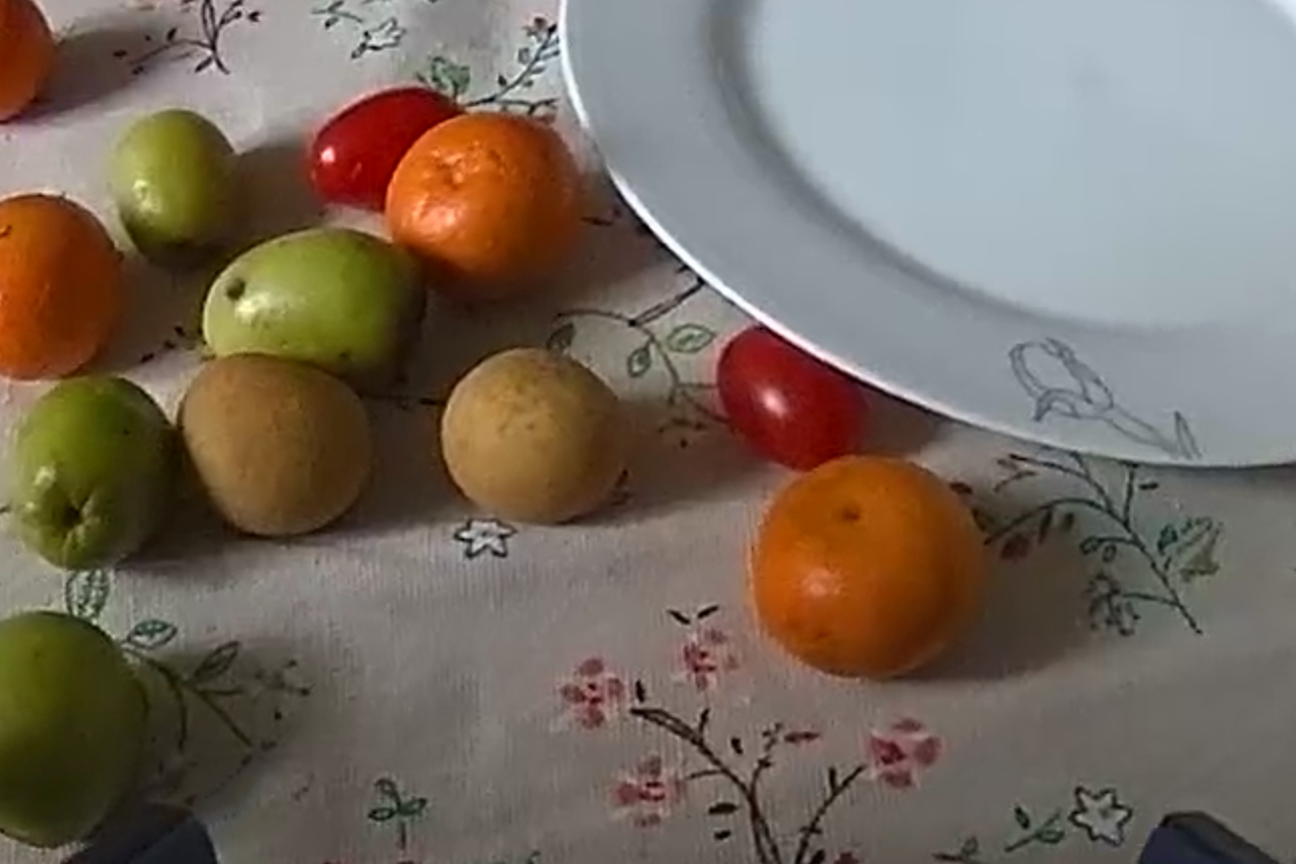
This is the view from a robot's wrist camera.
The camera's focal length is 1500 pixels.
1. Which way should a wrist camera swing, left or right, to re-center its view from the tomato seen at (354, 153) to the orange seen at (869, 551)?
right
2. If the orange seen at (869, 551) is nudged a bit to the left in the camera view, does the horizontal gap between it and the tomato seen at (354, 153) shrink?
yes
